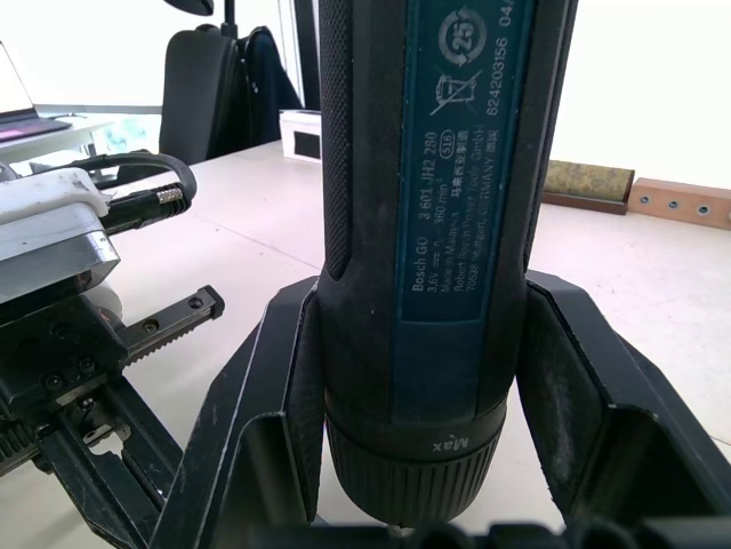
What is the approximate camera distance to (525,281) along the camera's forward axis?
80 millimetres

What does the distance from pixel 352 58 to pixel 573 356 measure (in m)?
0.051

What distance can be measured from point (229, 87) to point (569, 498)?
3.189 ft

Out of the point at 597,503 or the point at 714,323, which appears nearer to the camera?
the point at 597,503

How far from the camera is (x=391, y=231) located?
6.5cm

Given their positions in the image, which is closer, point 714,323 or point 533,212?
point 533,212

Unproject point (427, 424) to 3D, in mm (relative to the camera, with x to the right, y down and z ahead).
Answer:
(11, 27, 79)

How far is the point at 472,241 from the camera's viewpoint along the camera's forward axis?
0.217 ft

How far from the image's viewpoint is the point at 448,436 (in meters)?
0.081

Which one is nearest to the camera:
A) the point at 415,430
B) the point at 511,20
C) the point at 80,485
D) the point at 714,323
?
the point at 511,20

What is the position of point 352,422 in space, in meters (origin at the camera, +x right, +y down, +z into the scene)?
(-0.002, 0.028, 0.084)

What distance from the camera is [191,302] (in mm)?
188

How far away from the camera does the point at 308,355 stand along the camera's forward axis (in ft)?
0.238

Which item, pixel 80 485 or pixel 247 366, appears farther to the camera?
pixel 80 485

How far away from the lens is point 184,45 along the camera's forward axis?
3.021 ft

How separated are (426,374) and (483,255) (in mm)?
22

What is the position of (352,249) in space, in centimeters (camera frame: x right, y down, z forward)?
(-0.2, -0.3, 7.0)

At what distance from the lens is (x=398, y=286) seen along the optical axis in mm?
69

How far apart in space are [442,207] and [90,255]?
10.1 cm

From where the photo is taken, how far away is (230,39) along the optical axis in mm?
877

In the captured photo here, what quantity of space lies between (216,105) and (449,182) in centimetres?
94.1

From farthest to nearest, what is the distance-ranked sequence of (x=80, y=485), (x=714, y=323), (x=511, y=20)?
1. (x=714, y=323)
2. (x=80, y=485)
3. (x=511, y=20)
